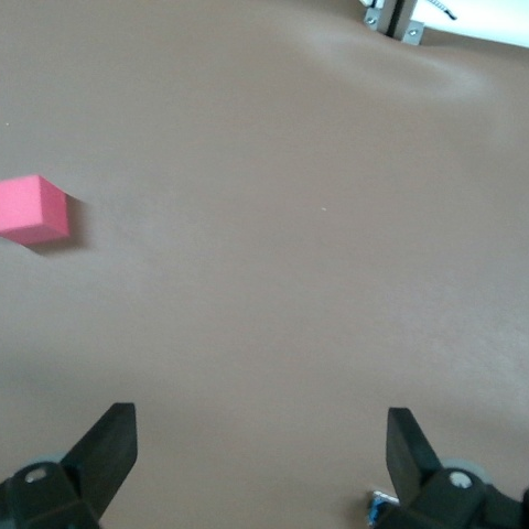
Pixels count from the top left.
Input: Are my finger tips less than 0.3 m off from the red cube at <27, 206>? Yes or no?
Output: no
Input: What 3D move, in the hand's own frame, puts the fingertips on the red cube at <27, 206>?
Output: left by 0.282 m; up by 0.104 m; forward by 0.318 m
